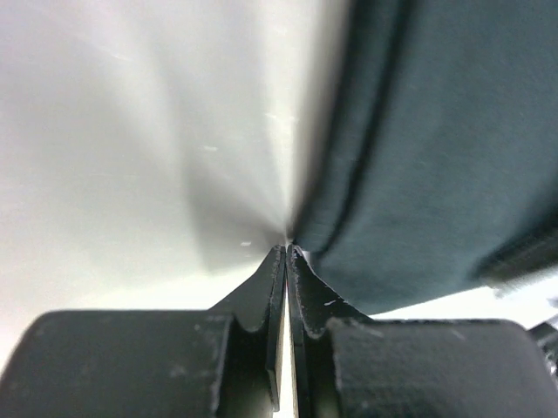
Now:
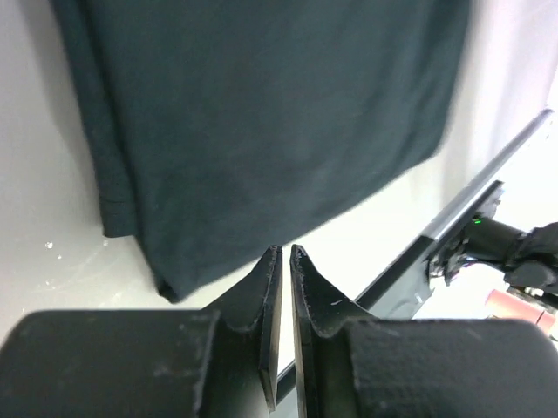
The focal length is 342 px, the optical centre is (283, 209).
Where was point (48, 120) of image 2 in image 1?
[296, 131]
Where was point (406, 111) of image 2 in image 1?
out of view
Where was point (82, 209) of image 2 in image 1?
[284, 216]
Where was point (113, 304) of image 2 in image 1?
hidden
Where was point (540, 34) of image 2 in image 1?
out of view
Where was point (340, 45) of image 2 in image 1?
out of view
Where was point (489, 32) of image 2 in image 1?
out of view
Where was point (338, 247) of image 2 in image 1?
[465, 311]
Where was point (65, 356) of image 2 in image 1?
on the gripper
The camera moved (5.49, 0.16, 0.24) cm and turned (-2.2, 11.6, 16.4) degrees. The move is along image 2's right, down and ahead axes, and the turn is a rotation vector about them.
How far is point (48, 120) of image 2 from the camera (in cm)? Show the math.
Match in image 1: (296, 131)
Lens distortion: small
Without the rotation = (296, 131) rotated by (2.2, -11.6, -16.4) degrees = (202, 125)
Parallax in x = 202 − 48 = 154 px
Pixels from centre = 202 − 283 = -81 px
Depth = (focal length × move right − pixels from centre × move ahead) ÷ parallax = (342 × 5.49 − (-81) × 0.24) ÷ 154 = (1877.58 − (-19.44)) ÷ 154 = 1897.02 ÷ 154 = 12.3 cm
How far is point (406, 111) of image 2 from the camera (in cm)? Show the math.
Match in image 1: out of view, so can't triangulate
Estimated depth ≈ 22.6 cm
